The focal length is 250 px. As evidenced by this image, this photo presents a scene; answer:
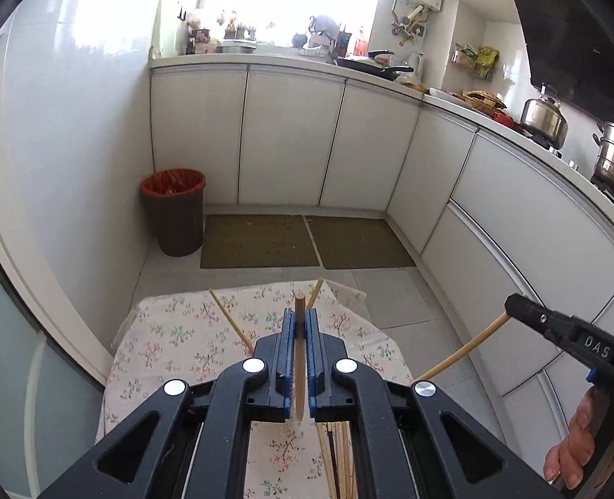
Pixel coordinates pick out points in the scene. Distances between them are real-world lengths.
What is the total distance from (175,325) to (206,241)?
657mm

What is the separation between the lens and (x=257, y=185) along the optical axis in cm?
113.4

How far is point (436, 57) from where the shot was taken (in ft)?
3.551

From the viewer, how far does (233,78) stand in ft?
2.587

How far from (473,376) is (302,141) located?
120.5 cm

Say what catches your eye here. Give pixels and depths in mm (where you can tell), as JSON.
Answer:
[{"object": "wooden chopstick", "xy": [299, 364]}, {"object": "floral-cloth table", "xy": [171, 335], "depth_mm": 436}, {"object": "red liner", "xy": [173, 183], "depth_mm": 936}]

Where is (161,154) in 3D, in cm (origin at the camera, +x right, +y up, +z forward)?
(-63.4, 42.1, 91.6)

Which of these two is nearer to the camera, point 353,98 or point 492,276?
point 492,276

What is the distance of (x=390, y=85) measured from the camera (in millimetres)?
897

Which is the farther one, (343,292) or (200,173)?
(200,173)

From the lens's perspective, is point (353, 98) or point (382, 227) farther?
point (382, 227)

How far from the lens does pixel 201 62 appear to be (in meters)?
0.697

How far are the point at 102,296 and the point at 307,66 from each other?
1.067 m

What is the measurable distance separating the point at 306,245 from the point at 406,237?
54.1 centimetres

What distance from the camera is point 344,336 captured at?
0.521 metres

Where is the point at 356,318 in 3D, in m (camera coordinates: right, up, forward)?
(0.114, -0.155, 0.551)

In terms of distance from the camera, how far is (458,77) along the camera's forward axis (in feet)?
3.517

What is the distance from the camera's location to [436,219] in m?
0.991
